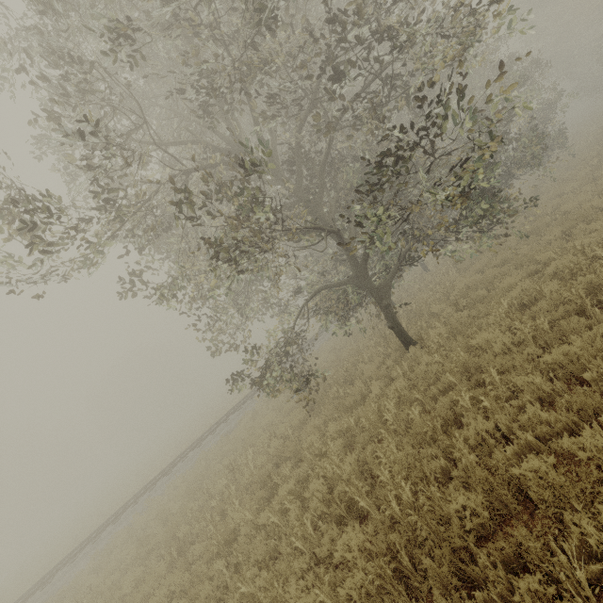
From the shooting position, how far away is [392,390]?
7910 millimetres

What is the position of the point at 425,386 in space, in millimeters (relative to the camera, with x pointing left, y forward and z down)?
(-3255, 7922, 2240)

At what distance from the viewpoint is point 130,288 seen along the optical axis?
9430 millimetres

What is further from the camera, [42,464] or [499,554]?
[42,464]

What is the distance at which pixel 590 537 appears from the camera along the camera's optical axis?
118 inches

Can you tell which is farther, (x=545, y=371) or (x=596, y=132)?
(x=596, y=132)

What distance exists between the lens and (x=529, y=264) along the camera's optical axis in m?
9.96

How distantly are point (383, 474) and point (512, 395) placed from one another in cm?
283

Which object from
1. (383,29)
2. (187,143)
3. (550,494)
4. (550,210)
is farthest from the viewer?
(550,210)

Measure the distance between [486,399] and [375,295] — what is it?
511cm

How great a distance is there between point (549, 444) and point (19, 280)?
9.97m

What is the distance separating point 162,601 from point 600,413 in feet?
31.8

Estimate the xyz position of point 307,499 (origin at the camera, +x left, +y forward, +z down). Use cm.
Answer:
(-15, 722, 475)

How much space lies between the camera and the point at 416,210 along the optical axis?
250 inches

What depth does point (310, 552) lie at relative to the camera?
18.1ft

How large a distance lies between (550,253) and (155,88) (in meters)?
14.6

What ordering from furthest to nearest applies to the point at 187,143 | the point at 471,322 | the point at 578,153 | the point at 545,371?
the point at 578,153, the point at 187,143, the point at 471,322, the point at 545,371

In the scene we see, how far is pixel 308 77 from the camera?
650cm

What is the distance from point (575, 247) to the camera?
26.2 feet

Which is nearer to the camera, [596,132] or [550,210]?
[550,210]

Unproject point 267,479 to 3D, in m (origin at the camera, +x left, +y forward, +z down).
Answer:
(1.04, 9.08, 5.35)
